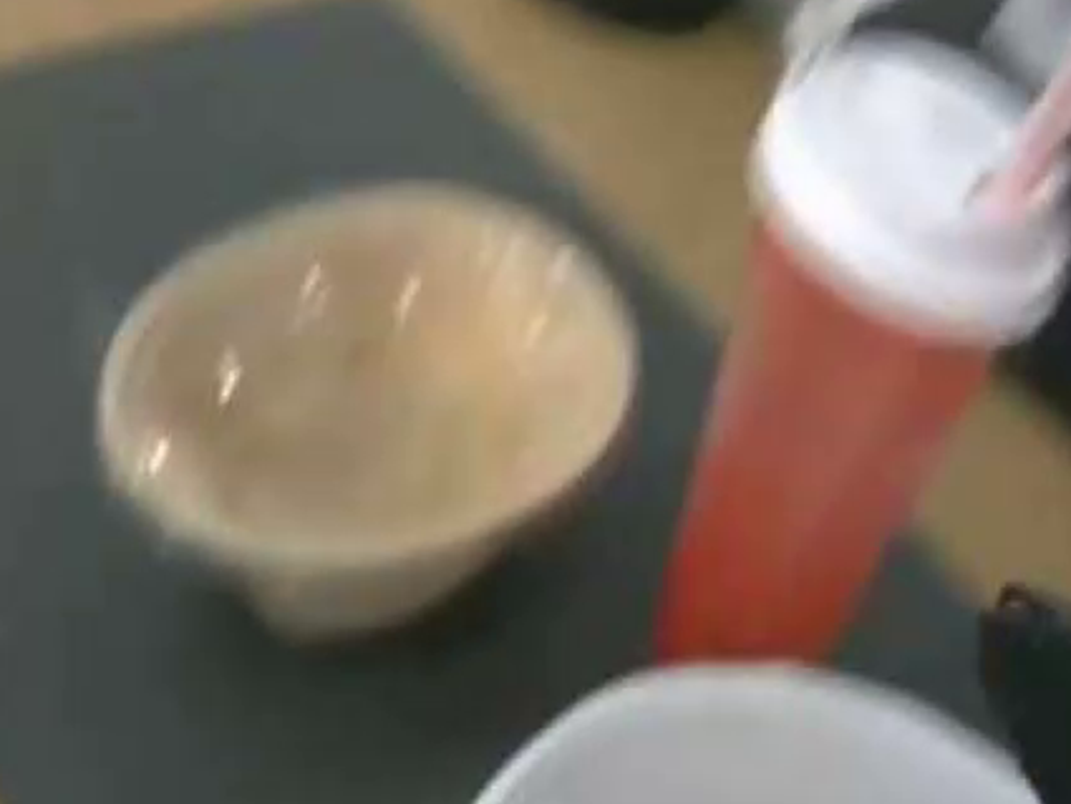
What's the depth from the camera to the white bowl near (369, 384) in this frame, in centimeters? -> Around 50.7 centimeters.
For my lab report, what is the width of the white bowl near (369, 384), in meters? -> Just about 0.151 meters.
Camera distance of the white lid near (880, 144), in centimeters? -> The depth is 34.6 centimeters.
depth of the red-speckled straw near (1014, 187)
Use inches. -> Somewhere near 12.8 inches.
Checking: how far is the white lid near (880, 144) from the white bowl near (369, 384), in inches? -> My estimate is 8.7 inches.
